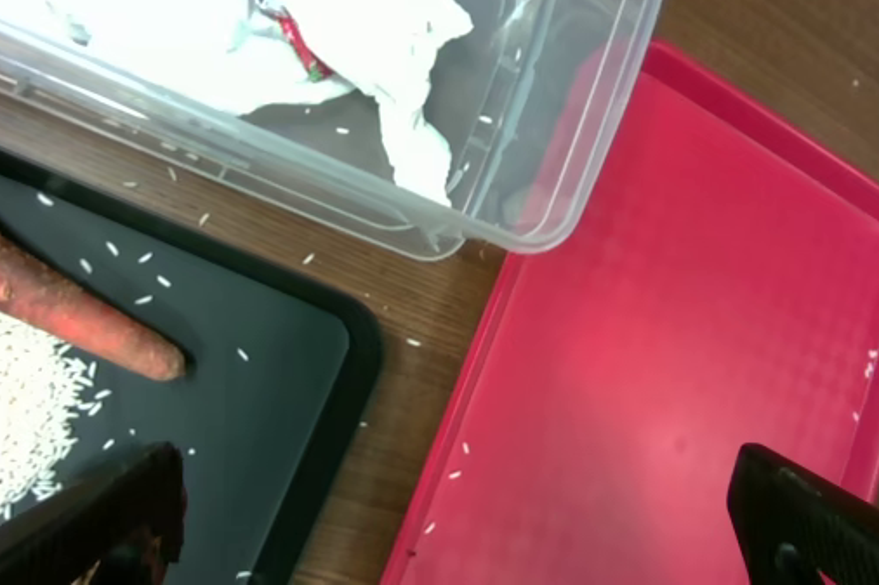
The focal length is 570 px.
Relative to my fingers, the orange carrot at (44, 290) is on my left.
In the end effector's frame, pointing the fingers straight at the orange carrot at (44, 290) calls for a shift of 6 in left and 1 in down.
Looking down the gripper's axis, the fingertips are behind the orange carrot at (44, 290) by 5 in.
